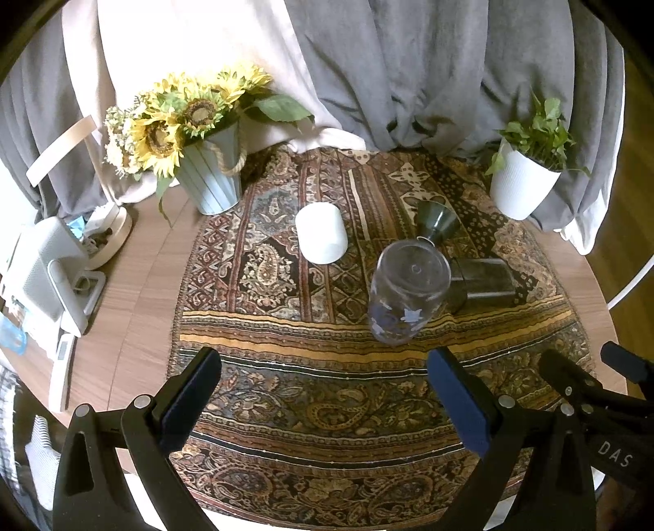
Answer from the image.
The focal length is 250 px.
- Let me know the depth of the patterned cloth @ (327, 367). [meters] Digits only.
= 0.27
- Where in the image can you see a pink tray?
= no pink tray in this image
